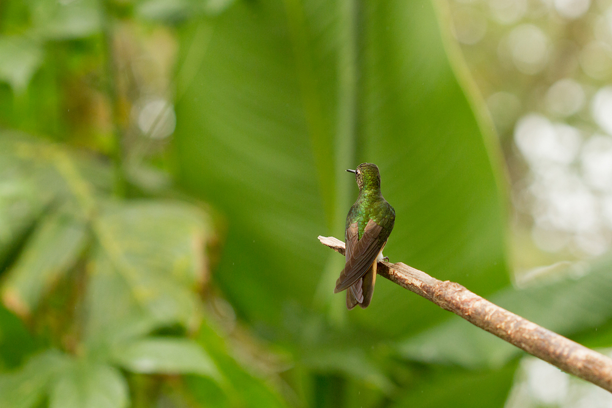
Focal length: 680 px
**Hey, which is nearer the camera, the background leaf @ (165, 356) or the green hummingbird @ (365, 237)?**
green hummingbird

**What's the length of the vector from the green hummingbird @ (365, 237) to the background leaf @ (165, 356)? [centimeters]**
64.0

